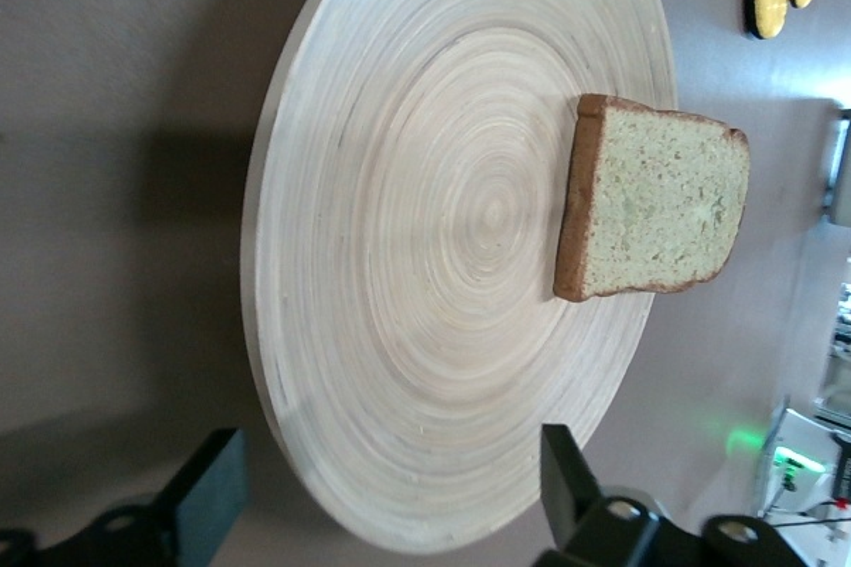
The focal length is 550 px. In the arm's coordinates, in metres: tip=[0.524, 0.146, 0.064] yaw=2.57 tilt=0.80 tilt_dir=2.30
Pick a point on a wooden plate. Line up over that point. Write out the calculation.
Wooden plate: pixel (416, 351)
Spot straight below the gripper: (327, 396)
Gap right in the picture ≈ 0.059 m
Gap up in the picture ≈ -0.013 m, ignoring height (the point only appears above the landing spot because of the viewpoint)
Picture right, in the arm's axes = (cos(yaw), sin(yaw)) = (cos(2.57), sin(2.57)) = (-0.841, 0.541)
Picture up, in the arm's axes = (-sin(yaw), cos(yaw)) = (-0.541, -0.841)
Move = gap right * picture right + gap up * picture up = 0.059 * (-0.841, 0.541) + (-0.013) * (-0.541, -0.841) = (-0.043, 0.043) m
Target = tip + move = (0.524, 0.146) + (-0.043, 0.043) = (0.481, 0.189) m
Distance to move = sqrt((-0.043)^2 + 0.043^2) = 0.061 m
Lined up already (within 0.02 m)? 0.061 >= 0.02, so no
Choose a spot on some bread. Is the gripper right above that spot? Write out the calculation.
Bread: pixel (658, 177)
Spot straight below the gripper: (327, 396)
Gap right in the picture ≈ 0.226 m
Gap up in the picture ≈ 0.046 m
Picture right, in the arm's axes = (cos(yaw), sin(yaw)) = (cos(2.57), sin(2.57)) = (-0.841, 0.541)
Picture up, in the arm's axes = (-sin(yaw), cos(yaw)) = (-0.541, -0.841)
Move = gap right * picture right + gap up * picture up = 0.226 * (-0.841, 0.541) + 0.046 * (-0.541, -0.841) = (-0.215, 0.084) m
Target = tip + move = (0.524, 0.146) + (-0.215, 0.084) = (0.309, 0.230) m
Distance to move = sqrt((-0.215)^2 + 0.084^2) = 0.231 m
Lined up (within 0.02 m)? 0.231 >= 0.02, so no
